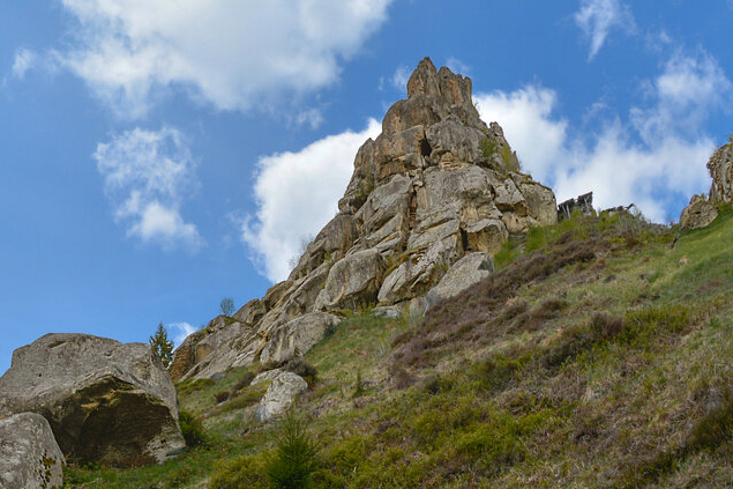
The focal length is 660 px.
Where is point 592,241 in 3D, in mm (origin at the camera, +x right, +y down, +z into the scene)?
(17752, -169, 56301)

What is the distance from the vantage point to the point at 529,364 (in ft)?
82.1

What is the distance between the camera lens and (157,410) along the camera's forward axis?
27034mm

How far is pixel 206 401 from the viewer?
53.6 meters

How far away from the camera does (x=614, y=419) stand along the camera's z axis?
730 inches

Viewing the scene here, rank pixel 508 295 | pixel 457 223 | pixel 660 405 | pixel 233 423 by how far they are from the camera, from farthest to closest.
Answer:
pixel 457 223, pixel 508 295, pixel 233 423, pixel 660 405

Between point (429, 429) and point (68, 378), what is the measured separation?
14713mm

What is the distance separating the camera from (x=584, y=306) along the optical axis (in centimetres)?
3500

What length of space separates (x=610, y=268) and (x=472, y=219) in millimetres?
27523

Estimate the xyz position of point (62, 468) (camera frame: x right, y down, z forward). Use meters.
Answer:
(-10.51, 7.77, 21.12)

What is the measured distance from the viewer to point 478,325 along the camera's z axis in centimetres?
3998

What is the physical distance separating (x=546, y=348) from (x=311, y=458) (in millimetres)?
9940

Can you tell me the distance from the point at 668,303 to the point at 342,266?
1797 inches

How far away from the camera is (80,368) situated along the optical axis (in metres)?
25.9

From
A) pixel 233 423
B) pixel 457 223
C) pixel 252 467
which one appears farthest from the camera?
pixel 457 223

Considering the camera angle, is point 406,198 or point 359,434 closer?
point 359,434

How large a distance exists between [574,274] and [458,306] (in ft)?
26.4

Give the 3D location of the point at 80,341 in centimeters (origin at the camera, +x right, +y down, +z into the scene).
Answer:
(-1253, 424, 2696)

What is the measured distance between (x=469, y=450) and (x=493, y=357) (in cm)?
804

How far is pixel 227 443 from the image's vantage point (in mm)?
30195

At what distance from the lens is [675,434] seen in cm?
1593

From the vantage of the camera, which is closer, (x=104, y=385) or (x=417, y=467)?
(x=417, y=467)

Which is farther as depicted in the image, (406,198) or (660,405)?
(406,198)
